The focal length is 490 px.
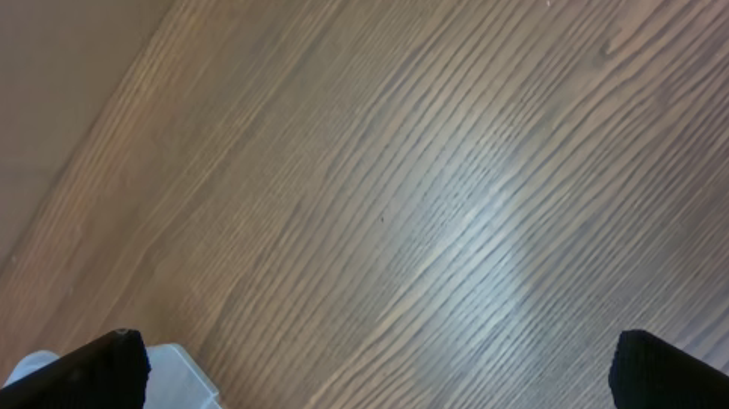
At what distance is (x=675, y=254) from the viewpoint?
32.8 cm

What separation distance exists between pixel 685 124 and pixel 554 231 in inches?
4.49

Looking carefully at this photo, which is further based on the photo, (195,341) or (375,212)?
(195,341)

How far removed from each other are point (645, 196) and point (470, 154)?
0.126 m

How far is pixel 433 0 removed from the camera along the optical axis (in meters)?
0.394

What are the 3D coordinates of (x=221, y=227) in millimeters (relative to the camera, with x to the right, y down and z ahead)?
(-135, 21, 465)

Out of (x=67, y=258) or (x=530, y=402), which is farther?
(x=67, y=258)

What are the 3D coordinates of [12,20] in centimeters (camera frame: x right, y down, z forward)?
(-29.8, -15.6, 40.7)

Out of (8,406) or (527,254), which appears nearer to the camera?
(8,406)

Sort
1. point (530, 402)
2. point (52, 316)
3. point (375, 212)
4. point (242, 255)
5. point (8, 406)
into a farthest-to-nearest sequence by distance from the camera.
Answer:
point (52, 316) → point (242, 255) → point (375, 212) → point (530, 402) → point (8, 406)

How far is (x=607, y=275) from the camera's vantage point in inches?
13.52

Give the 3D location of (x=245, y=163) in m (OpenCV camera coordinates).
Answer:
(-0.111, -0.038, 0.457)

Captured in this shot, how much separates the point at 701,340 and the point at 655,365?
0.304 m

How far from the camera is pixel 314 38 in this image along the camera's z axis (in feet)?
1.424

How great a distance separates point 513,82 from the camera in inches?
14.55

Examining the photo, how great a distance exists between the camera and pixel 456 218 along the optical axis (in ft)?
1.259

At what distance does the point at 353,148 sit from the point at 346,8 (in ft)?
0.412

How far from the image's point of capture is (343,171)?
420mm

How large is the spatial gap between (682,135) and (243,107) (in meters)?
0.360

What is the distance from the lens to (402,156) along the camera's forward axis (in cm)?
40.1

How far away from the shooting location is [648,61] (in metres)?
0.336

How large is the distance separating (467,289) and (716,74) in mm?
228

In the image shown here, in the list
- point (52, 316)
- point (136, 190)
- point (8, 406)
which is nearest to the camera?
point (8, 406)
